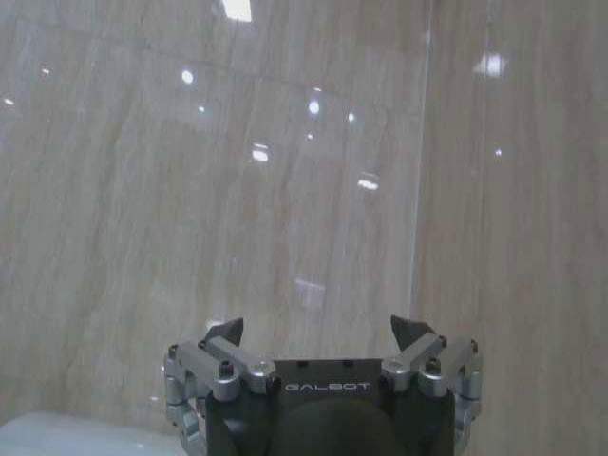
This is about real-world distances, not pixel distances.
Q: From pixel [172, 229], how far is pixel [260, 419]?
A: 627 mm or so.
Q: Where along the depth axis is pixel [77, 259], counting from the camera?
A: Close to 655 mm.
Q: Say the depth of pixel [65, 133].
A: Somewhere near 696 mm.
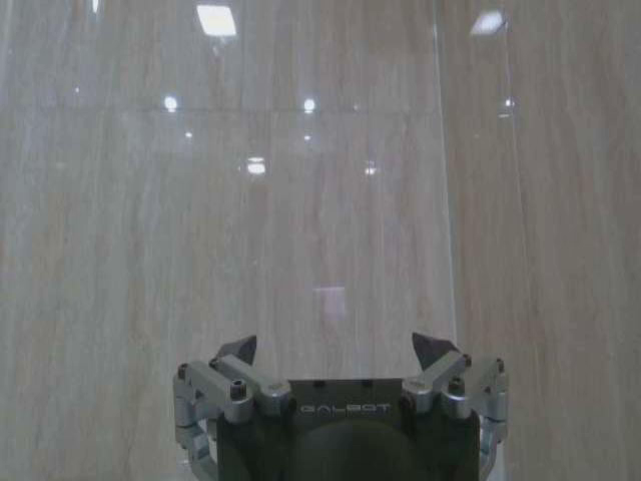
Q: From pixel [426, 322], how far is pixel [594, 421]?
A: 343 mm or so.
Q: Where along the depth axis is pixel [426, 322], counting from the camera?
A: Close to 714 mm.
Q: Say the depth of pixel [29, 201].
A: Somewhere near 706 mm.
